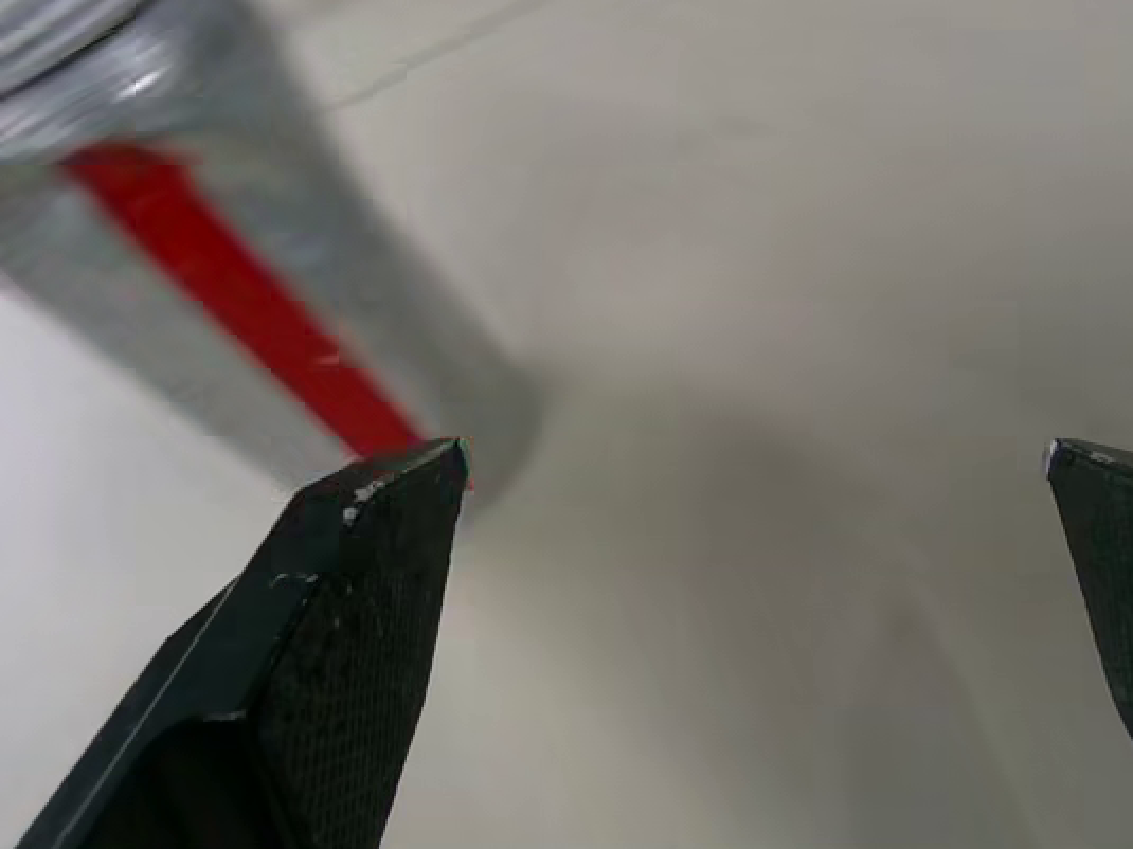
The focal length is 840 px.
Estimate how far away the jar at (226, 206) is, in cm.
10.5
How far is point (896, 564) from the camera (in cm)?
12.5
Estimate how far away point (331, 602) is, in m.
0.064
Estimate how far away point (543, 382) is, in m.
0.172
